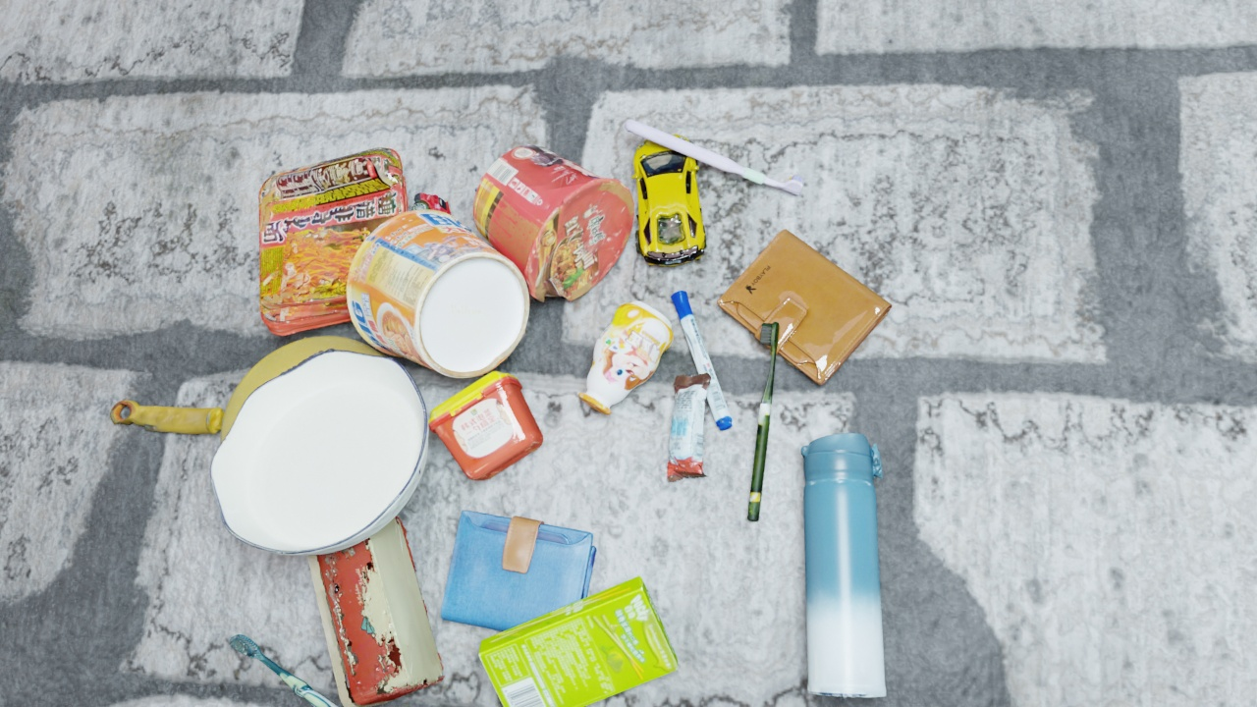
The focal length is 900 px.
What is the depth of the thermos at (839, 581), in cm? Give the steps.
Opposite edges: (841, 433), (847, 698)
Physical size across the line of sight ≈ 22.7 cm
Size in pixels = √((847 - 841)² + (698 - 433)²) = 265 px
Depth = focal length · physical size / size in pixels = 900 · 22.7 / 265 = 77.1 cm
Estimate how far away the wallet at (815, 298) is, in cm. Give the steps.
Opposite edges: (750, 263), (858, 347)
Physical size across the line of sight ≈ 13.0 cm
Size in pixels = √((858 - 750)² + (347 - 263)²) = 137 px
Depth = focal length · physical size / size in pixels = 900 · 13.0 / 137 = 85.4 cm
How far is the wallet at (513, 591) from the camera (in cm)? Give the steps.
Opposite edges: (450, 563), (589, 588)
Physical size across the line of sight ≈ 13.0 cm
Size in pixels = √((589 - 450)² + (588 - 563)²) = 141 px
Depth = focal length · physical size / size in pixels = 900 · 13.0 / 141 = 83.0 cm
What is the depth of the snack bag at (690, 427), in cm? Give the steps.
Opposite edges: (690, 376), (685, 477)
Physical size across the line of sight ≈ 9.6 cm
Size in pixels = √((690 - 685)² + (477 - 376)²) = 101 px
Depth = focal length · physical size / size in pixels = 900 · 9.6 / 101 = 85.5 cm
